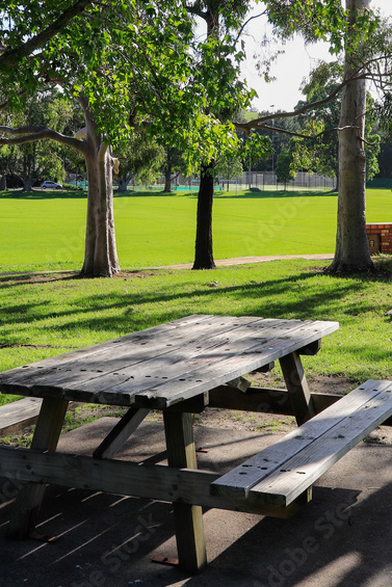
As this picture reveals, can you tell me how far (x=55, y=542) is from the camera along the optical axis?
13.3ft

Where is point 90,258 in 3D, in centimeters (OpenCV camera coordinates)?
(-232, -79, 1775)

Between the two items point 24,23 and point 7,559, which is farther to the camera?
point 24,23

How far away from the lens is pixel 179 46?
27.5 ft

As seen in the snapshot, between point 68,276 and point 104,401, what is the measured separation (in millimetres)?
14393

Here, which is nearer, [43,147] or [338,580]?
[338,580]

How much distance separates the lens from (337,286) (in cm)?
1385

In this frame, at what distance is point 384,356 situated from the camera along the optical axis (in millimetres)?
8259

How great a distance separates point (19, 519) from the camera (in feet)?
13.4

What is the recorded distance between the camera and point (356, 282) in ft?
47.2

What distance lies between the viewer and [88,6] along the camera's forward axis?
775 cm

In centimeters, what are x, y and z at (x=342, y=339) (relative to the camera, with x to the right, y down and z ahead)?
(168, 52, 933)

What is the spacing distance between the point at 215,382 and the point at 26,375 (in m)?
0.93

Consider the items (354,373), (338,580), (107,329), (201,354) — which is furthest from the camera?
(107,329)

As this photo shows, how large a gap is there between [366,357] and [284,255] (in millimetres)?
14598

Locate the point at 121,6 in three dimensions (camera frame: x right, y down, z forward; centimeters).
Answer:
(-74, -285, 781)

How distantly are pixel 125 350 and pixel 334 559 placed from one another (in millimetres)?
1590

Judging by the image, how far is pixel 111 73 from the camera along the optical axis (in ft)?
32.2

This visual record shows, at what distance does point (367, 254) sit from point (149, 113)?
760 centimetres

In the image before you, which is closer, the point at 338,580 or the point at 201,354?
the point at 338,580

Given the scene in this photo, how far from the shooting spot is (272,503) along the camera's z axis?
3.11 metres

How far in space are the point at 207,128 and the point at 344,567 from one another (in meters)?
6.18

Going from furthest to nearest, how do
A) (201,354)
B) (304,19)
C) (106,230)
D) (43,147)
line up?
(43,147) > (106,230) > (304,19) > (201,354)
